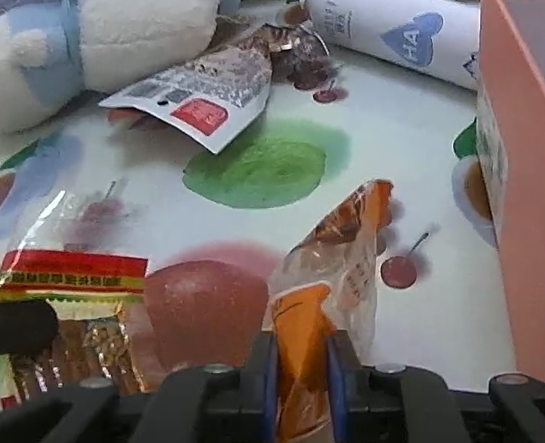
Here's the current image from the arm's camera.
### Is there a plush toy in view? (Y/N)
Y

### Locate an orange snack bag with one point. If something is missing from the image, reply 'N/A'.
(335, 264)

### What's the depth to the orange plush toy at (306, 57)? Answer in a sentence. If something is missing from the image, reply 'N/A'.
N/A

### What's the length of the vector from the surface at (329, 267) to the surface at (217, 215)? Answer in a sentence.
It's about 18.4 centimetres.

